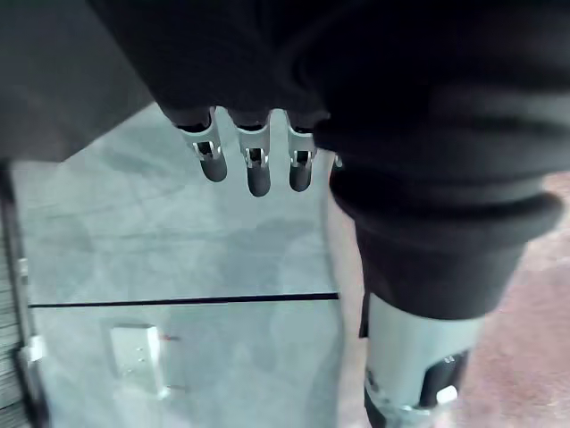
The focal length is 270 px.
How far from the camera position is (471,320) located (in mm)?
69

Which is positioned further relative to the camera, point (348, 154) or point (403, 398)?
point (403, 398)

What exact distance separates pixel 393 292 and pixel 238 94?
2.60 inches

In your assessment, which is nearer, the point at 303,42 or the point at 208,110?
the point at 303,42

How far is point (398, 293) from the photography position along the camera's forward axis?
0.07 m

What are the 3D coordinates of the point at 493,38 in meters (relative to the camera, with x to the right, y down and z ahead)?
(0.027, -0.023, 0.035)

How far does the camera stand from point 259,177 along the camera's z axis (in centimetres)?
19.0

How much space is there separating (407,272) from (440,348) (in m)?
0.04

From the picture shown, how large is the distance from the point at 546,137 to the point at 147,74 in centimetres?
8.5

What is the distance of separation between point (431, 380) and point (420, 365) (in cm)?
1.3

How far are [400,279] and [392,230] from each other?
0.060ft

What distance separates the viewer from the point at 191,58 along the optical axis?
62 millimetres

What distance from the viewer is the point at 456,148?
42mm

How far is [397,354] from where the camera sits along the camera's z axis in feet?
0.28

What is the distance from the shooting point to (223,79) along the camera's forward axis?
2.60 inches

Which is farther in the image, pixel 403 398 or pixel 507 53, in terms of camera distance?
pixel 403 398

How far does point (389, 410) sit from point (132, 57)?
0.16 meters

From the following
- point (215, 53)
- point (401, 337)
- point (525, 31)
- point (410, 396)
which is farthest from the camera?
point (410, 396)

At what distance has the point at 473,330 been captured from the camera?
0.07 meters

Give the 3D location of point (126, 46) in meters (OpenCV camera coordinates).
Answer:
(-0.038, -0.040, 0.066)

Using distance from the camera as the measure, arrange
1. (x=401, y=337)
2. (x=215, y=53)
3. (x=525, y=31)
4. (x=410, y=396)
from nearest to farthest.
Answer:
(x=525, y=31), (x=215, y=53), (x=401, y=337), (x=410, y=396)

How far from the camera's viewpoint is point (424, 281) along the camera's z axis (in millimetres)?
62

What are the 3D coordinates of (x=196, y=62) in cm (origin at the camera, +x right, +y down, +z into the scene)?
(-2.0, -3.4, 6.3)
